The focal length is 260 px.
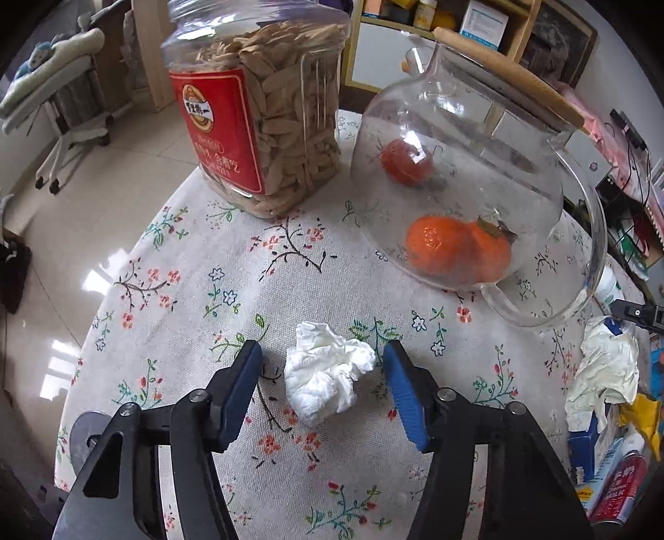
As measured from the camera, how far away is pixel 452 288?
0.391 ft

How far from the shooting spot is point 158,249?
13.3 cm

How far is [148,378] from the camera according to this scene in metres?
0.100

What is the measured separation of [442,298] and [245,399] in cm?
10.6

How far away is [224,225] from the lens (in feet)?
0.462

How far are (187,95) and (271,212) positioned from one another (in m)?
0.077

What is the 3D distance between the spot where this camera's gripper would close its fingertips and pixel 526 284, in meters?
0.141

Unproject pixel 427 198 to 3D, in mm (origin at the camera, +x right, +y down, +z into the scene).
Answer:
(39, -30, 87)

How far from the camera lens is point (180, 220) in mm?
143

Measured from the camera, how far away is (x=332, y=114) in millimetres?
119

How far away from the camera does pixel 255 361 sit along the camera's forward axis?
0.311 ft

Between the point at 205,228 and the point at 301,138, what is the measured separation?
0.078m

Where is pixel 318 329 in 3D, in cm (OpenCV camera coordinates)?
(-0.3, 2.2, 10.9)

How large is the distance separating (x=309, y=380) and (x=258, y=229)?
0.086m

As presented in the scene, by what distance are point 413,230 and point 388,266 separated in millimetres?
30

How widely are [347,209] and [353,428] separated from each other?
0.116m

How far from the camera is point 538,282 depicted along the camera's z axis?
13.5cm

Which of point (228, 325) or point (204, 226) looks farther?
point (204, 226)

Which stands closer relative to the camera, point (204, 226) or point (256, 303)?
point (256, 303)

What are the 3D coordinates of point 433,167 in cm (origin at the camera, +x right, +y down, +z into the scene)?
(3.8, -3.9, 7.7)

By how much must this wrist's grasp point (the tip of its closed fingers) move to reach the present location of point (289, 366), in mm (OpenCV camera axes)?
(-14, 1, -30)

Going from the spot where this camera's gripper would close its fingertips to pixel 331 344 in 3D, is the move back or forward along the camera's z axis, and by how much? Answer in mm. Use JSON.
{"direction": "back", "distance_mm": 25}

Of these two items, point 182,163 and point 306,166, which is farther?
point 182,163

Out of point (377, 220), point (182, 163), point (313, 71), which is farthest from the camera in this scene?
point (182, 163)

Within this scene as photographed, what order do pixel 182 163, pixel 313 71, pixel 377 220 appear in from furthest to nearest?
pixel 182 163 → pixel 377 220 → pixel 313 71

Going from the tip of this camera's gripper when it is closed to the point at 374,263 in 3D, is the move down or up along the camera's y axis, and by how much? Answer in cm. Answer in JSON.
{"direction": "up", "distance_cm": 4.3}

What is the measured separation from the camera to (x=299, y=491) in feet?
0.264
